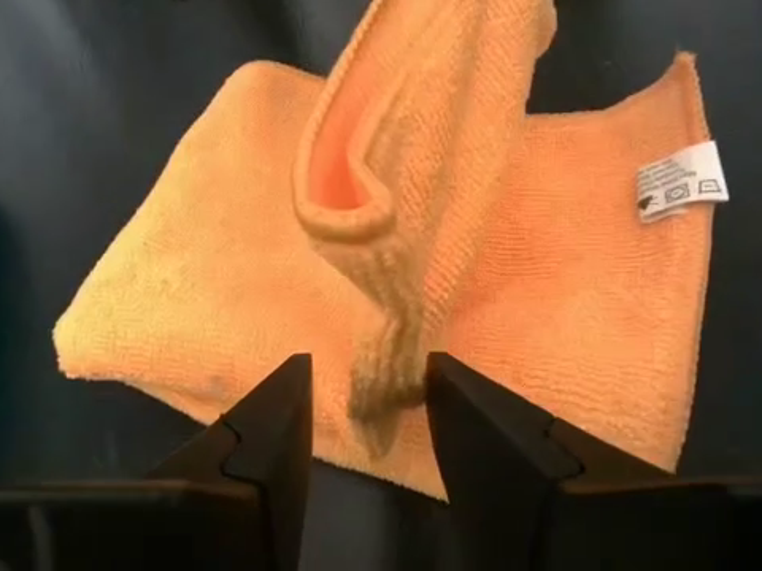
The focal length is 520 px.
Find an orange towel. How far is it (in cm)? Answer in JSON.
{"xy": [450, 264], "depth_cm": 13.1}
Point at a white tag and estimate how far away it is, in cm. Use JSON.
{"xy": [681, 180], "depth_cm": 15.4}
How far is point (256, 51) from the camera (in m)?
0.28
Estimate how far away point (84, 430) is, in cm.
19.1
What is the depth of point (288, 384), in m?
0.09
